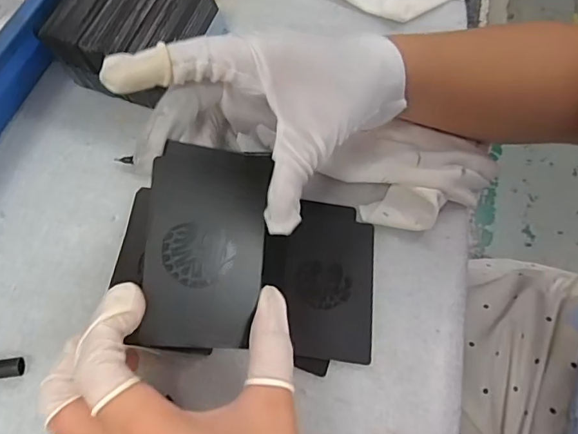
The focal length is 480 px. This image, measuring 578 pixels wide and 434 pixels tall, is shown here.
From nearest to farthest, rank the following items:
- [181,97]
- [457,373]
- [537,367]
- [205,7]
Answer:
[181,97] → [457,373] → [205,7] → [537,367]

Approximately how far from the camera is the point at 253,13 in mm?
382

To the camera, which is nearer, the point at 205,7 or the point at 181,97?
the point at 181,97

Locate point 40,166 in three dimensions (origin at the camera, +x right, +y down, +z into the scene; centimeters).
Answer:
(-17.2, -3.5, 31.6)

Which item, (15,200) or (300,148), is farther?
(15,200)

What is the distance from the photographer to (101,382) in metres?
0.182

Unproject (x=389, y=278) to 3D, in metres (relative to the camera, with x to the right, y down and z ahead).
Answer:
(0.060, 0.037, 0.312)

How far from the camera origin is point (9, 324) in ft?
0.911

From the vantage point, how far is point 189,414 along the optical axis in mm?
188

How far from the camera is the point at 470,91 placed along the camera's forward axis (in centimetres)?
30.7

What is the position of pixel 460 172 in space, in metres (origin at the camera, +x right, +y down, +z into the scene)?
(0.108, -0.030, 0.322)

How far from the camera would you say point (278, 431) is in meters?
0.195

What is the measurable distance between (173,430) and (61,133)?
9.11 inches

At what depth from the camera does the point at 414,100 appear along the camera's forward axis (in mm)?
298

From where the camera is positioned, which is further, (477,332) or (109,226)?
(477,332)

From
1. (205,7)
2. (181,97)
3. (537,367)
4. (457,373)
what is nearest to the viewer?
(181,97)

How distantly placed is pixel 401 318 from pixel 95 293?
0.183m

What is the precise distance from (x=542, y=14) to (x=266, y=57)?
5.046ft

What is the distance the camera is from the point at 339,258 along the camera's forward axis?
30.9 cm

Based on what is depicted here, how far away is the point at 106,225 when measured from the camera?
0.304 metres

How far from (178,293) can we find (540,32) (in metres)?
0.284

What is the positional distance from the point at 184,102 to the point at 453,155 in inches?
7.44

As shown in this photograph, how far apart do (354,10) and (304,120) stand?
0.653 ft
